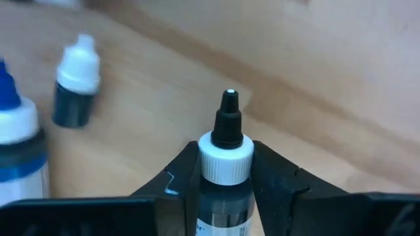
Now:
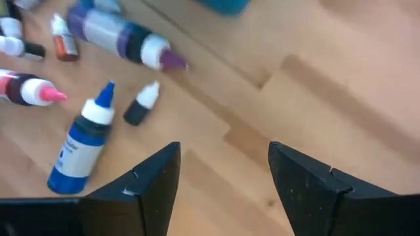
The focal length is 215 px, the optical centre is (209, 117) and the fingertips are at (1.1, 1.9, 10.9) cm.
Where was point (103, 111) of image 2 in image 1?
[11, 116]
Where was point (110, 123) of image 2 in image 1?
[37, 129]
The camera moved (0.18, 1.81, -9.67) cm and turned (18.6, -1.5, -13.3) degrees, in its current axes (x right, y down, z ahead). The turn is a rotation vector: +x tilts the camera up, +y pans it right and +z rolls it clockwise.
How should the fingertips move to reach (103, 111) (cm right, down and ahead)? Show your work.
In image 1: (11, 116)
Lens distortion: small
Without the rotation = (11, 116) rotated by (-18.6, 1.5, 13.3) degrees = (15, 141)
Shift in x = 15 − 103 = -88 px
Pixels from centre = 15 − 209 = -194 px
Depth = (focal length × move right − pixels from centre × move ahead) / shift = (215 × 0.18 − (-194) × (-9.67)) / (-88) = (38.7 − 1875.98) / (-88) = -1837.28 / (-88) = 20.9 cm
Right of the camera = (x − centre x) × depth / focal length = (103 − 209) × 20.9 / 215 = -10.3 cm
Down from the camera = (y − centre y) × depth / focal length = (111 − 117) × 20.9 / 215 = -0.6 cm
Offset = (right, down, depth) − fingertips = (-10.3, -0.6, 20.9) − (1.1, 1.9, 10.9) = (-11.4, -2.5, 10.0) cm
Is that point where the fingertips would close? no
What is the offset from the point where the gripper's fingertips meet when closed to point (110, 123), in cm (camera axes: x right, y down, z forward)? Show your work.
In image 1: (37, 129)
Lens distortion: small
Without the rotation = (37, 129) rotated by (-18.6, 1.5, 13.3) degrees = (33, 159)
Shift in x = 33 − 110 = -77 px
Pixels from centre = 33 − 209 = -176 px
Depth = (focal length × move right − pixels from centre × move ahead) / shift = (215 × 0.18 − (-176) × (-9.67)) / (-77) = (38.7 − 1701.92) / (-77) = -1663.22 / (-77) = 21.6 cm
Right of the camera = (x − centre x) × depth / focal length = (110 − 209) × 21.6 / 215 = -9.9 cm
Down from the camera = (y − centre y) × depth / focal length = (123 − 117) × 21.6 / 215 = 0.6 cm
Offset = (right, down, depth) − fingertips = (-9.9, 0.6, 21.6) − (1.1, 1.9, 10.9) = (-11.0, -1.3, 10.7) cm
Is that point where the fingertips would close? no
